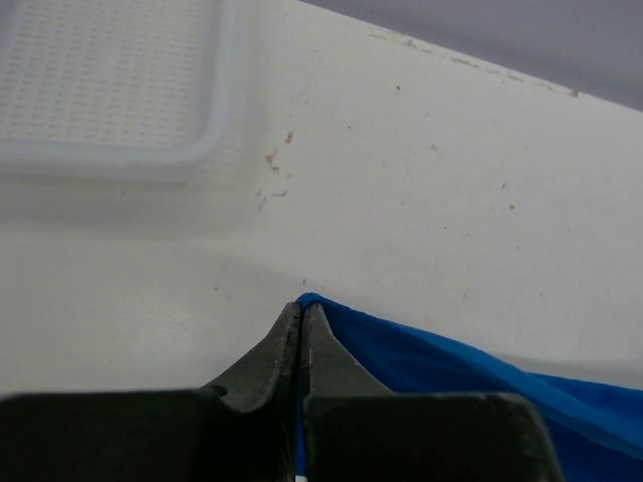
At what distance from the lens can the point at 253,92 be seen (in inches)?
16.53

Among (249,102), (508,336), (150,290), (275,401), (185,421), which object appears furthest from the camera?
(249,102)

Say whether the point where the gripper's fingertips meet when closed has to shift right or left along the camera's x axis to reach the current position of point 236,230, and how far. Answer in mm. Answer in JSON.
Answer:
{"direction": "left", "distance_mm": 76}

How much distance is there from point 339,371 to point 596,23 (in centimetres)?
56.3

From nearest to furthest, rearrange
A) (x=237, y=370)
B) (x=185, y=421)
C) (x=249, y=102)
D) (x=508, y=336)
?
1. (x=185, y=421)
2. (x=237, y=370)
3. (x=508, y=336)
4. (x=249, y=102)

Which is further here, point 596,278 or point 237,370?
point 596,278

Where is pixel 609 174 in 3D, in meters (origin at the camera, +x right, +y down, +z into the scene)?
(0.345, -0.086, 0.475)

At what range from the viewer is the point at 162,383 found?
306mm

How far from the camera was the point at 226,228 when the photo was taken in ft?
1.184

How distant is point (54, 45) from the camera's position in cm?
39.1

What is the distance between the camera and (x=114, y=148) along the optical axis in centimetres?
25.7

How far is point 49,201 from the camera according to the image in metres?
0.339

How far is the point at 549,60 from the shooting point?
510 mm

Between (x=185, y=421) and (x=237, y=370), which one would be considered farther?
(x=237, y=370)

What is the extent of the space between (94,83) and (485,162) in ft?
1.383

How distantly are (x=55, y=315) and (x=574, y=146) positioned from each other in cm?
57.8

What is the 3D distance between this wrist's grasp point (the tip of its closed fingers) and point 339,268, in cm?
22.0

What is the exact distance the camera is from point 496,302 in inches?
15.17

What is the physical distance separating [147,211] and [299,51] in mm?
254

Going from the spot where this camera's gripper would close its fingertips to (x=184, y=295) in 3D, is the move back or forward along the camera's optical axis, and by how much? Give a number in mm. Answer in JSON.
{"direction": "forward", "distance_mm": 185}

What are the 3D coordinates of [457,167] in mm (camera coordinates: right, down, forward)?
(144, -86, 435)

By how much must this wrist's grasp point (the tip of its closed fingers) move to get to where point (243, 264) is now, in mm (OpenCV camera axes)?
(-68, -6, 204)

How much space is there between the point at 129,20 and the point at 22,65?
4.51 inches

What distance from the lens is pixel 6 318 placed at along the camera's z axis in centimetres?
30.2

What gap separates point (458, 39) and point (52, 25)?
1.534 ft

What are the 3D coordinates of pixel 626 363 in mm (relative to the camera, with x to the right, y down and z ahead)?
(299, 119, 388)
